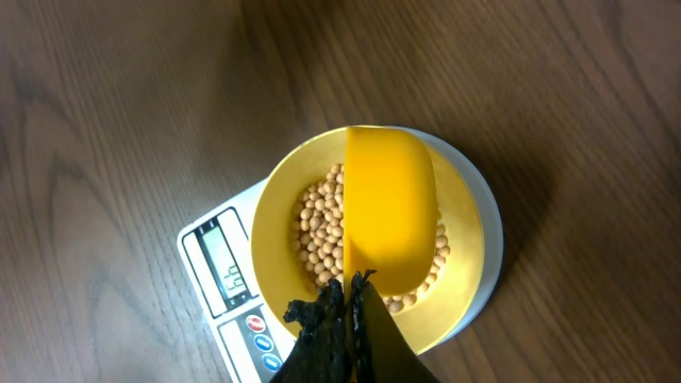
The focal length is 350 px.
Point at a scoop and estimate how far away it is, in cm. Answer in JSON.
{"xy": [388, 187], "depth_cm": 11.7}
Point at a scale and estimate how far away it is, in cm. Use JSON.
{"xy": [253, 339], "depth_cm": 24.5}
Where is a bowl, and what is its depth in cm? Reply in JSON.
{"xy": [427, 320], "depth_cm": 17.8}
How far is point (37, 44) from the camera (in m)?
0.336
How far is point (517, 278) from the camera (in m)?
0.232
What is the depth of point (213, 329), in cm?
25.5
